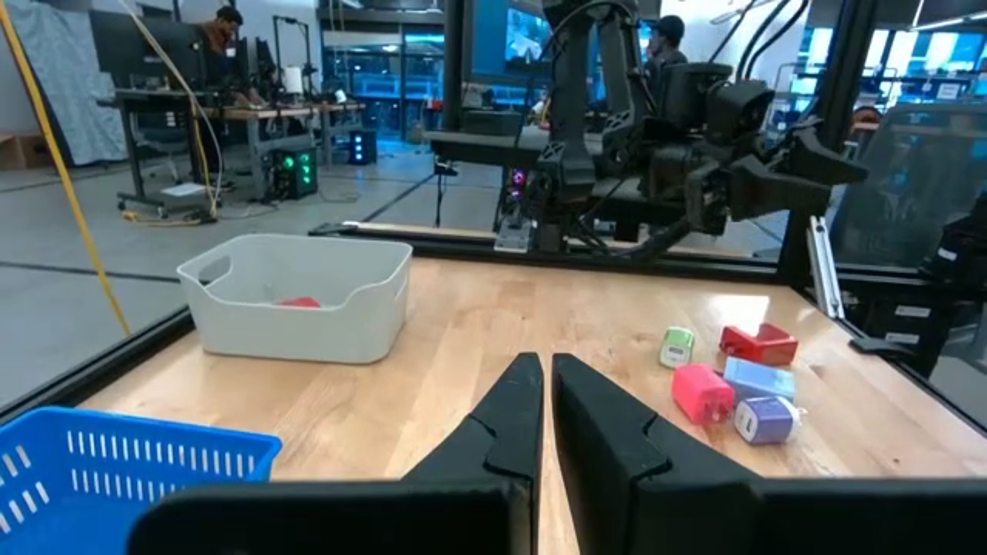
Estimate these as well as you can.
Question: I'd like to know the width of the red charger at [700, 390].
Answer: 5.1 centimetres

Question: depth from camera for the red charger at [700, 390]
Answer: 41.8 centimetres

